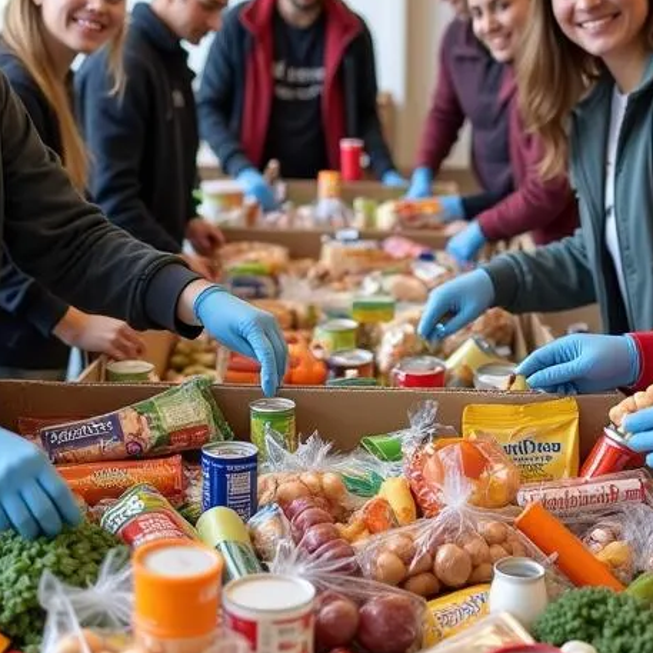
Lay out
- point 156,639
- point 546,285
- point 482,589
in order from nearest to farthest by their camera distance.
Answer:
point 156,639 → point 482,589 → point 546,285

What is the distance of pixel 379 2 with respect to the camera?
818 cm

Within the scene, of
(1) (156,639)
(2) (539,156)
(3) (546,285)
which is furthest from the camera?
(2) (539,156)

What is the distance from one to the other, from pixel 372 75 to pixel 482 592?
410cm

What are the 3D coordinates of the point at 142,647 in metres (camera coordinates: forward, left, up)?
(1.19, 0.16, -0.28)

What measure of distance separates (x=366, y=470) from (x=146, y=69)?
2.00 m

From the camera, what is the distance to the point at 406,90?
8.34 m

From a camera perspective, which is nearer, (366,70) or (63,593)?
(63,593)

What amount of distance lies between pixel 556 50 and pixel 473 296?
503mm

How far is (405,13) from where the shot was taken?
8195mm

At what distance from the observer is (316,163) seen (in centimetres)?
553

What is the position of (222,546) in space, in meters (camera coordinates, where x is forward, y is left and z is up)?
(1.52, 0.11, -0.24)

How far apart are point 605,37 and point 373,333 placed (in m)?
0.79

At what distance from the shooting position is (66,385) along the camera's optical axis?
2.04 m

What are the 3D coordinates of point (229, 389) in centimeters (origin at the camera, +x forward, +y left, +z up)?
(205, 14, -9)

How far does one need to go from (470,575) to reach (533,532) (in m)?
0.11

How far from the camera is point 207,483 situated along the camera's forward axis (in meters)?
1.71

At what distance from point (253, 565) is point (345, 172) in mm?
3790

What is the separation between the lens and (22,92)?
9.82 ft

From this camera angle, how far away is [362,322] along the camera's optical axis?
9.55 feet

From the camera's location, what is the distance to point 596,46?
96.2 inches

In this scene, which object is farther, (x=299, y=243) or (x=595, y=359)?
(x=299, y=243)
